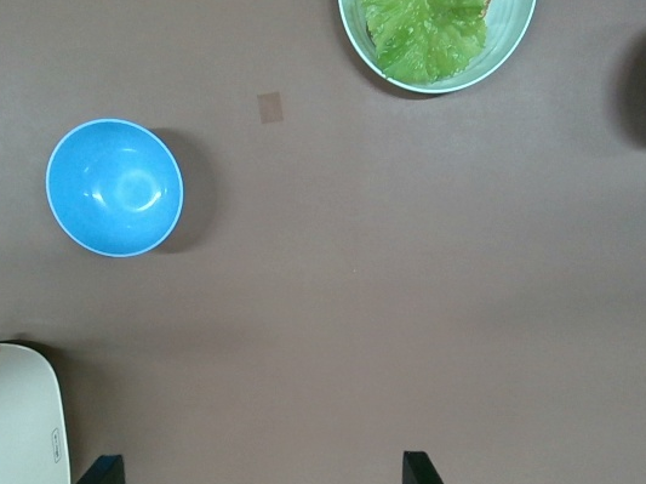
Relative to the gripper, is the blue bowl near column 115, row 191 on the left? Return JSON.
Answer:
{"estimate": true}
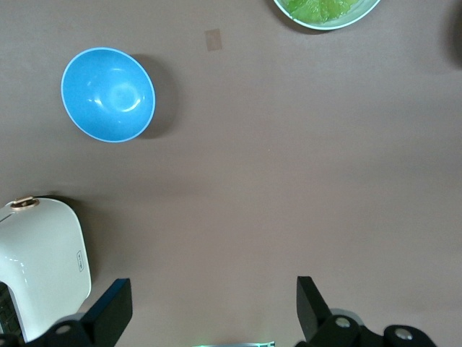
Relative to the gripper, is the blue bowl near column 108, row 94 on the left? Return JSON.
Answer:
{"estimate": true}
